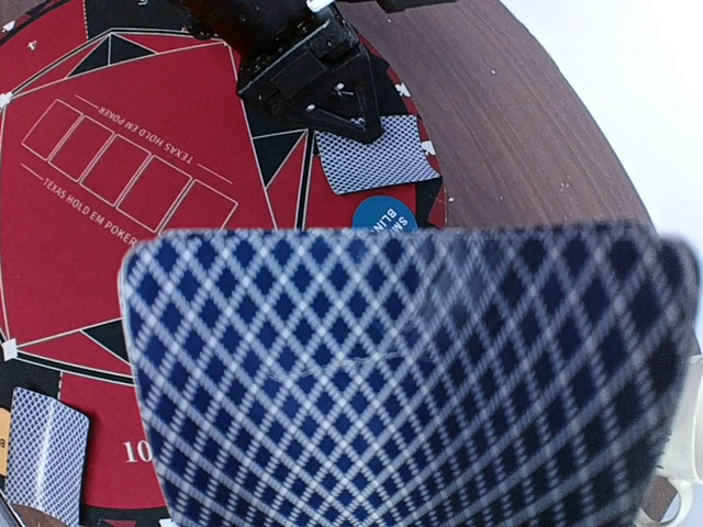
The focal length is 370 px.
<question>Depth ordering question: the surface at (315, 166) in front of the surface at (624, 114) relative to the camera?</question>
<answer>yep</answer>
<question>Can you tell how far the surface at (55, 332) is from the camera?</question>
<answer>The camera is 18.1 cm from the surface at (55, 332).</answer>
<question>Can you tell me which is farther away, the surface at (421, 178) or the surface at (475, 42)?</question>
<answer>The surface at (475, 42).</answer>
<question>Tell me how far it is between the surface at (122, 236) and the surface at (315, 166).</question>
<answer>~14.1 cm</answer>
